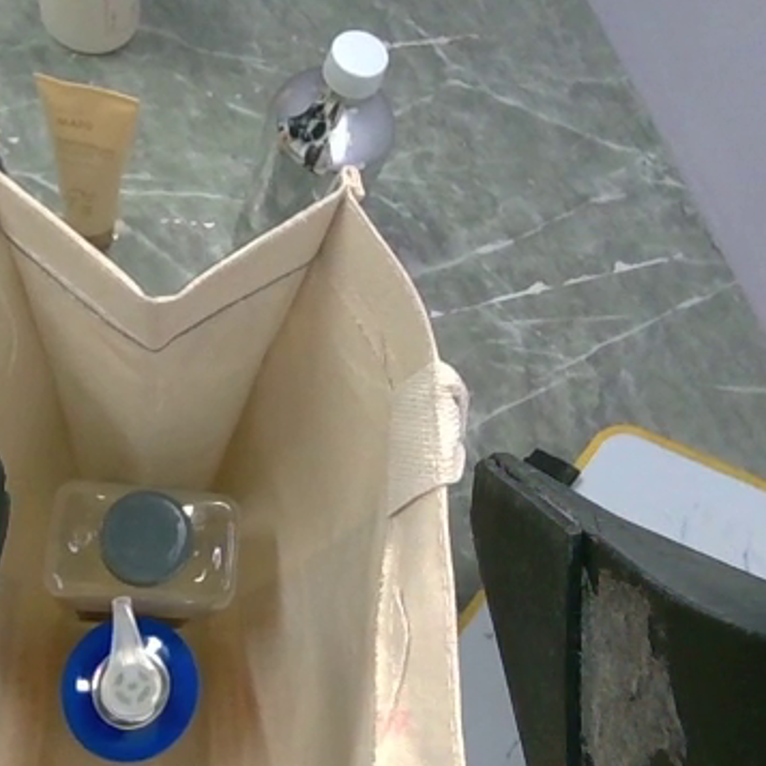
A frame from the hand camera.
Checking alignment with the tan tube: does the arm go left or right?
Left, I think.
How far ahead of the fingertips is the tan tube, measured along the gripper's pointing direction?
29.7 centimeters from the fingertips.
